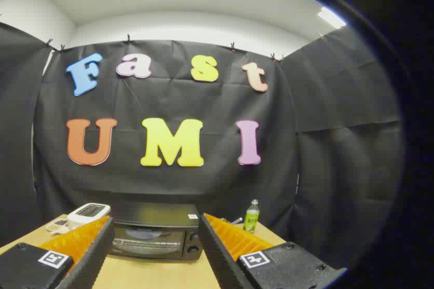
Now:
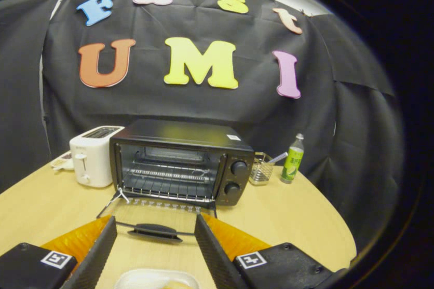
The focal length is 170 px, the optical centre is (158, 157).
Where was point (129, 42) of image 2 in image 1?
[111, 122]
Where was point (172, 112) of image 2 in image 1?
[147, 189]
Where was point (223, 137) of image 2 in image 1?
[185, 217]
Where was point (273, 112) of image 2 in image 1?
[235, 180]
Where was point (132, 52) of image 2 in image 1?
[113, 133]
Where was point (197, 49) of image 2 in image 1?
[169, 129]
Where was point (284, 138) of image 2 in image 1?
[247, 199]
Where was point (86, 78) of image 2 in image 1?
[73, 154]
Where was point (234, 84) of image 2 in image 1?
[200, 162]
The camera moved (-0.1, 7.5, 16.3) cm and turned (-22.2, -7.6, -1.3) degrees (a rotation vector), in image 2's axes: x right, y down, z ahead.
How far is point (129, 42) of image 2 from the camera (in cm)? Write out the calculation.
Same point in image 1: (111, 122)
Lens distortion: too large to triangulate
Depth: about 63.8 cm
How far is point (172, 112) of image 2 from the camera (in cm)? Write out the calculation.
Same point in image 1: (147, 189)
Lens distortion: too large to triangulate
Depth: about 72.2 cm
